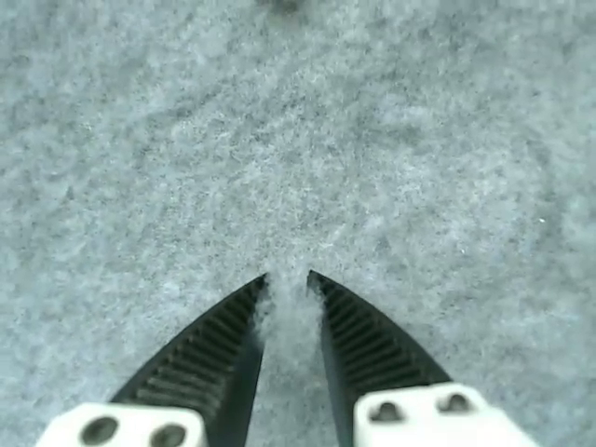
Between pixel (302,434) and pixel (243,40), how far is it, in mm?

130 millimeters

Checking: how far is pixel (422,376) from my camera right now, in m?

0.085 meters

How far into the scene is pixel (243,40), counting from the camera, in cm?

13.0 centimeters

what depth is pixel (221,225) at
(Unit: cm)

13.8 centimeters

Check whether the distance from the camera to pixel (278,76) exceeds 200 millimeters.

No

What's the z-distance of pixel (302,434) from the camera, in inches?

5.7 inches

